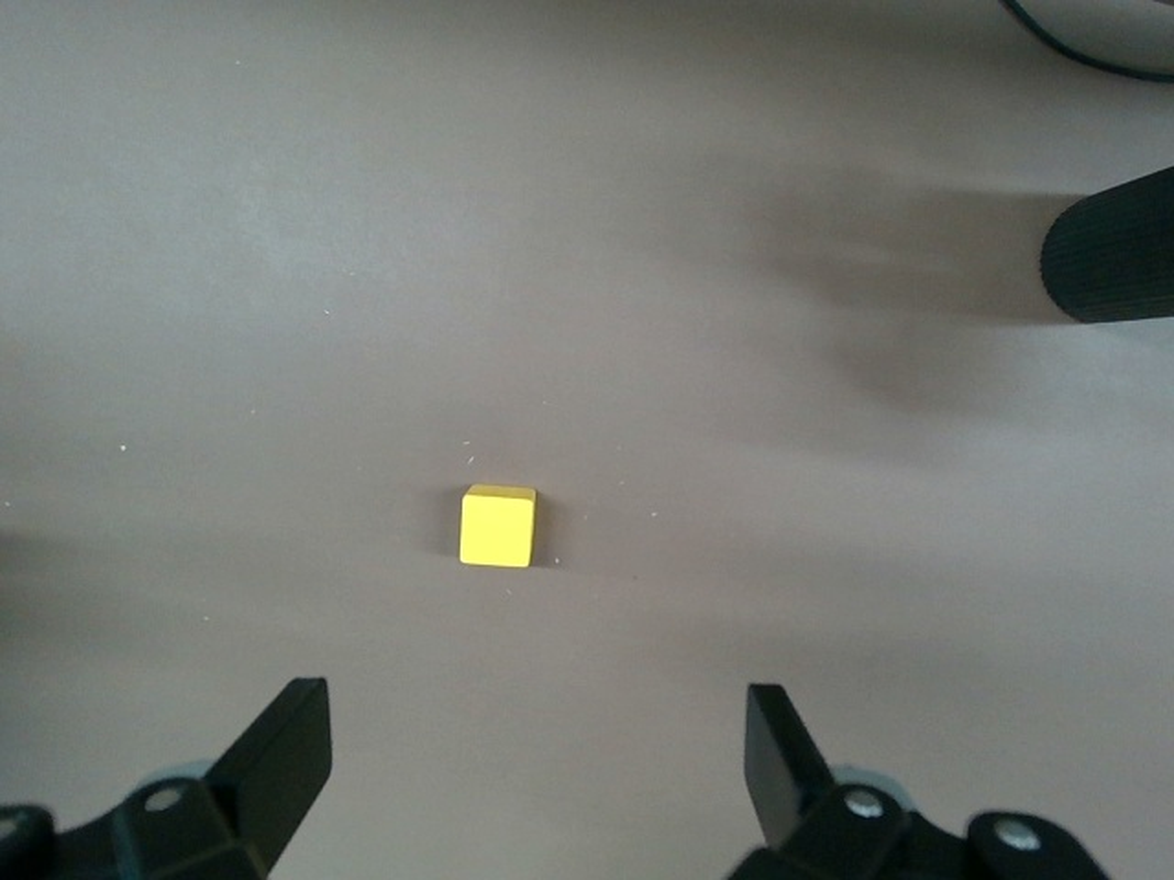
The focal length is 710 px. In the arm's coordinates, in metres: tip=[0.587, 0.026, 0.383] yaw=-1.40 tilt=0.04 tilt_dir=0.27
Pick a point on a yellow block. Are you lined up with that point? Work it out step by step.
Yellow block: pixel (496, 512)
Where the gripper would land: (574, 482)
Gap right in the image ≈ -0.054 m
Gap up in the image ≈ -0.012 m
Image right, in the arm's axes = (cos(yaw), sin(yaw)) = (cos(-1.40), sin(-1.40)) = (0.170, -0.985)
Image up, in the arm's axes = (-sin(yaw), cos(yaw)) = (0.985, 0.170)
Move = gap right × image right + gap up × image up = -0.054 × (0.170, -0.985) + (-0.012) × (0.985, 0.170) = (-0.021, 0.051) m
Target = tip + move = (0.587, 0.026) + (-0.021, 0.051) = (0.566, 0.077) m
Distance to move = √((-0.021)² + 0.051²) = 0.055 m
Lined up (within 0.02 m)? 0.055 ≥ 0.02, so no
